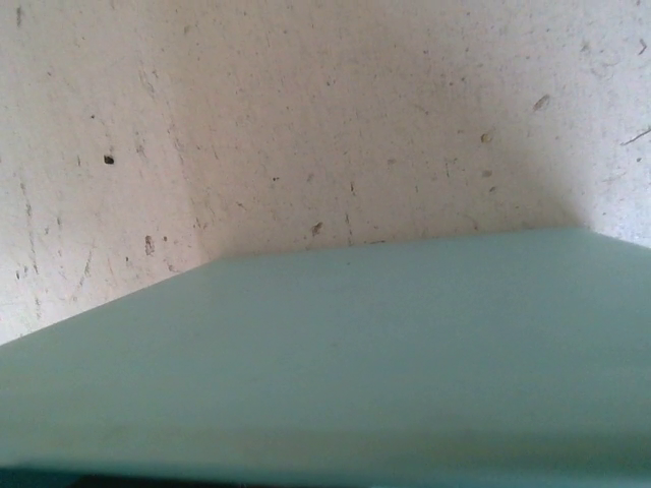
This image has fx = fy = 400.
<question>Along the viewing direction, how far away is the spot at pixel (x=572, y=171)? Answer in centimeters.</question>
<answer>About 7.9 cm from the camera.</answer>
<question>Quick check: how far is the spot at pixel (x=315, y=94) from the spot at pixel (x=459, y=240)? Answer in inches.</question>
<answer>About 1.7 in apart.</answer>
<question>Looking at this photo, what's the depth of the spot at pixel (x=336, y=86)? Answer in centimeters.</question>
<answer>8.4 cm from the camera.</answer>
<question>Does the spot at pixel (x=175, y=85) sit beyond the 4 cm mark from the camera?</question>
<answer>yes</answer>
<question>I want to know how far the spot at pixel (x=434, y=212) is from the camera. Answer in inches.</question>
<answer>The spot at pixel (x=434, y=212) sits about 3.4 in away.</answer>
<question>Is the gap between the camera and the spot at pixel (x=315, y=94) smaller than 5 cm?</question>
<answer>no</answer>
